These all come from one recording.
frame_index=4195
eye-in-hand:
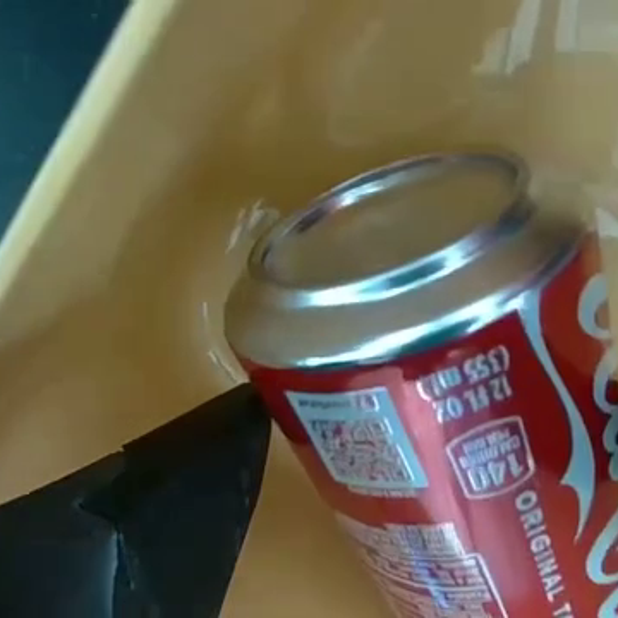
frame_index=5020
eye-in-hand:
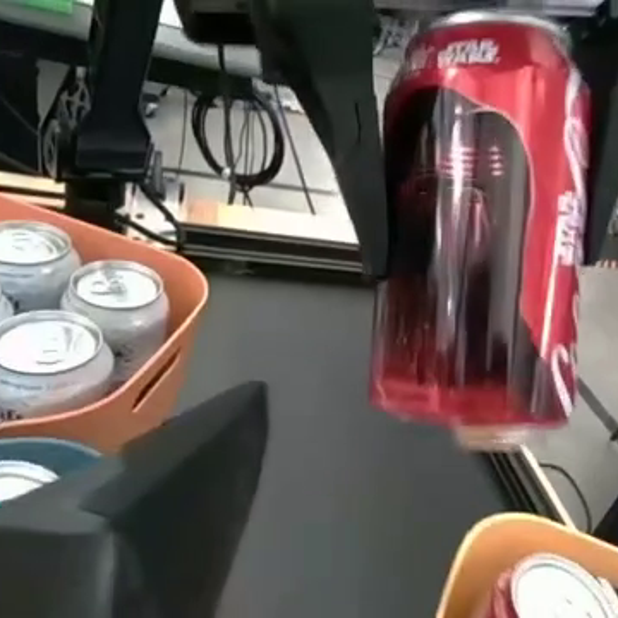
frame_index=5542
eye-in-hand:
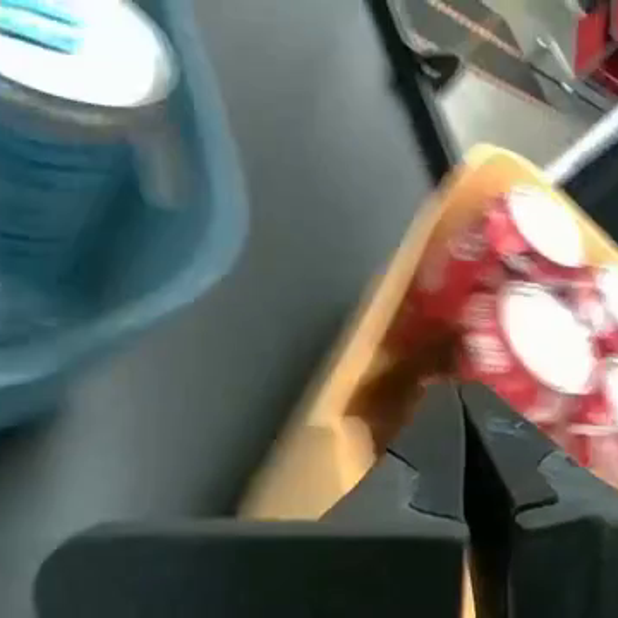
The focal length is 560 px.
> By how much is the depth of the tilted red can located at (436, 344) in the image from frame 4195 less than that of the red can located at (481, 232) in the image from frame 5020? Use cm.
7.8 cm
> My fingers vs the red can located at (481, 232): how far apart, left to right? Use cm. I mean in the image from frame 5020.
1.4 cm right
